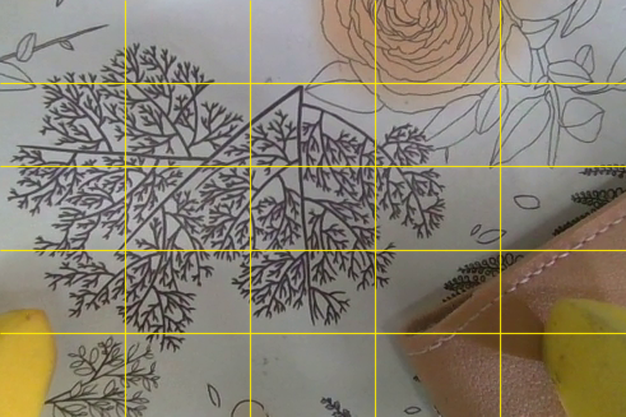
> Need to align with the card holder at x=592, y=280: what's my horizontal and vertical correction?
Right 0.055 m, up 0.009 m
